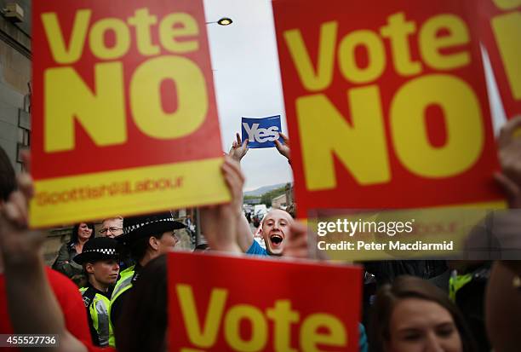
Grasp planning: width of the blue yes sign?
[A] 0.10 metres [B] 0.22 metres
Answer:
B
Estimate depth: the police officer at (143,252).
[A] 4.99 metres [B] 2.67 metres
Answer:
B
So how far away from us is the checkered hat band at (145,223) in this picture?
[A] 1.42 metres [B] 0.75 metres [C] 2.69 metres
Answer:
C
